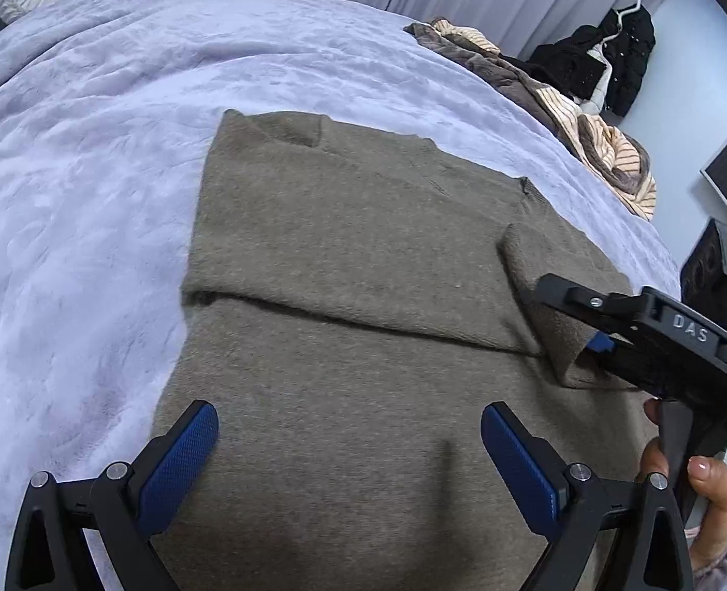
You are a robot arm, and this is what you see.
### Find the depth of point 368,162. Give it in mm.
I'd estimate 241 millimetres.

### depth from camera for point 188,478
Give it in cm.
Depth: 7.6 centimetres.

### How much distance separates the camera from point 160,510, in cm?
I'd say 5.6 centimetres.

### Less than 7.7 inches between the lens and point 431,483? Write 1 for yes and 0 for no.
1

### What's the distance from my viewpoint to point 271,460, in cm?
Around 10.7 centimetres.

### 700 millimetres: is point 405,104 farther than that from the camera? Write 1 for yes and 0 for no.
0

